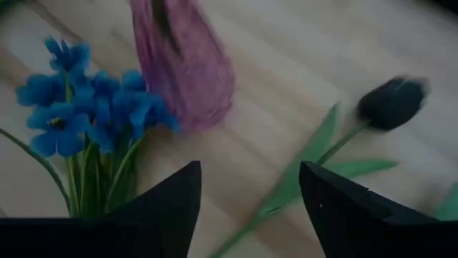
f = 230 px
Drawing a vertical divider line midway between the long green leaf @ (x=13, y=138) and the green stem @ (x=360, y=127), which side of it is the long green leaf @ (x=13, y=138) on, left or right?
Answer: left
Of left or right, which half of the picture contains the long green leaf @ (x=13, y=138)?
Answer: left
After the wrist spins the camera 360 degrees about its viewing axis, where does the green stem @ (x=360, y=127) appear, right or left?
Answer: right
